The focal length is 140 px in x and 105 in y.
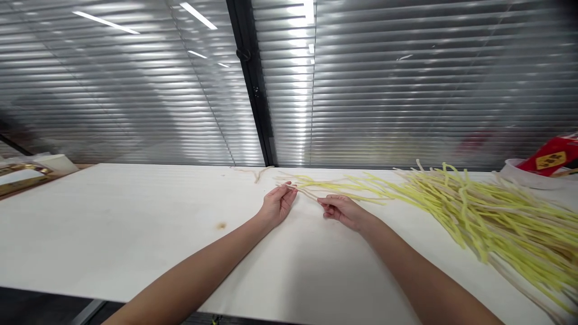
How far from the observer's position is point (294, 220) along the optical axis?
34.9 cm

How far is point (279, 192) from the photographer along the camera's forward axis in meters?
0.331

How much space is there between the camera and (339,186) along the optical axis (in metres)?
0.448

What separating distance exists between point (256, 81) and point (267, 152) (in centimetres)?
29.1

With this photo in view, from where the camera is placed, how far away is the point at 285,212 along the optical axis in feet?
1.134

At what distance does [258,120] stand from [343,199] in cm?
39.1

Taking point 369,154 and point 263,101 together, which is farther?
point 369,154

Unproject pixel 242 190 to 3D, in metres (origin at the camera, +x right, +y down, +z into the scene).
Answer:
(-0.164, 0.125, 0.451)

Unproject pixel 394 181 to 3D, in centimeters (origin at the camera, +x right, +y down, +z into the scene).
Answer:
(32.2, 8.8, 45.6)

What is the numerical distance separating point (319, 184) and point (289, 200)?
0.468 ft

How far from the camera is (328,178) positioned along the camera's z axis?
487mm

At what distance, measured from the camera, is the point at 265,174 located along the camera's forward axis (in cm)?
51.2

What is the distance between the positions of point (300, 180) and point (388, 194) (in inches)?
10.43

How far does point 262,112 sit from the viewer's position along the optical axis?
1.458 ft

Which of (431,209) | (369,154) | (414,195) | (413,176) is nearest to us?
(431,209)

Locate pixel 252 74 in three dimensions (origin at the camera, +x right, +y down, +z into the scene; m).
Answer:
(-0.110, -0.303, 0.372)

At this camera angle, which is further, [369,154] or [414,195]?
[369,154]

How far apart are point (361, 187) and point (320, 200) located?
0.186 m

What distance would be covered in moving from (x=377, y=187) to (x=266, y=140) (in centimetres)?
41.5

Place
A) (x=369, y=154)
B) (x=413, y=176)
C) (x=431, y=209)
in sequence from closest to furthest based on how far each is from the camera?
1. (x=431, y=209)
2. (x=413, y=176)
3. (x=369, y=154)

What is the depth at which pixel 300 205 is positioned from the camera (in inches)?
15.52

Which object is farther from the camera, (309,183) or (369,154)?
(369,154)

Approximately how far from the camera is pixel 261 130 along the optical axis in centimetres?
47.7
